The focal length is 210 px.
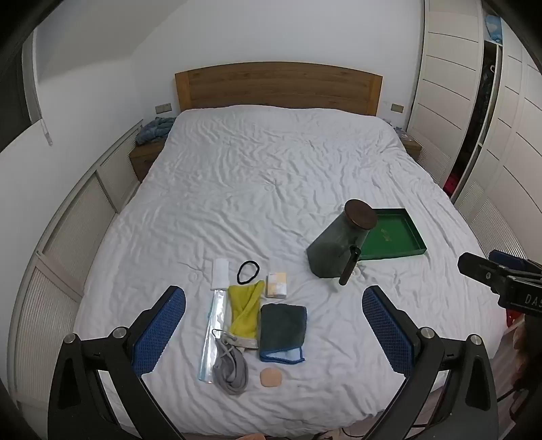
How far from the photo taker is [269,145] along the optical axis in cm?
108.8

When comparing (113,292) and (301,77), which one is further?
(301,77)

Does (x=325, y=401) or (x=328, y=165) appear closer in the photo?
(x=325, y=401)

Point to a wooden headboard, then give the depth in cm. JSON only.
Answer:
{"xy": [278, 88], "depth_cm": 141.7}

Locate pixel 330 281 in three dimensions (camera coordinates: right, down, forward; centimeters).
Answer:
(16.7, 15.2, 55.3)

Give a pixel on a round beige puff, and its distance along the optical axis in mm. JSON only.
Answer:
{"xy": [269, 376], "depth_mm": 384}

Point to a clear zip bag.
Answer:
(214, 332)

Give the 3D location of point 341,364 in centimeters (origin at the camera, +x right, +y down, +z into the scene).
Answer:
(16.9, 33.0, 39.6)

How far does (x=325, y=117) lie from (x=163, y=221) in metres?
1.223

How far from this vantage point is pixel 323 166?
95.1 cm

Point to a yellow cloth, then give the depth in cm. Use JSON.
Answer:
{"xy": [245, 310], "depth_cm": 47.1}

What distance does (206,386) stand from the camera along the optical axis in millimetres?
355

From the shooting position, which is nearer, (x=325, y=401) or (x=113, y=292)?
(x=325, y=401)

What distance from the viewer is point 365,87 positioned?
1358 millimetres

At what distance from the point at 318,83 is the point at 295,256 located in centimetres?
151.4

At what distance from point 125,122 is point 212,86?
83.6 centimetres

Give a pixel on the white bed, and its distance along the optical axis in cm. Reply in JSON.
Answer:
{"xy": [271, 169], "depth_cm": 91.8}

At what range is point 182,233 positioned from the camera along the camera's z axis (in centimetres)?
65.8

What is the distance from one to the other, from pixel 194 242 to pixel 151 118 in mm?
1684

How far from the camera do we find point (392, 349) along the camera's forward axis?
7.1 centimetres

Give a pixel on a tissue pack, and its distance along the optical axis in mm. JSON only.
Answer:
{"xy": [277, 285], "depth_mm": 535}

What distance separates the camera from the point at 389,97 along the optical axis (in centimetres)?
144.2

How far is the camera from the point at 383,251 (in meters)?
0.619
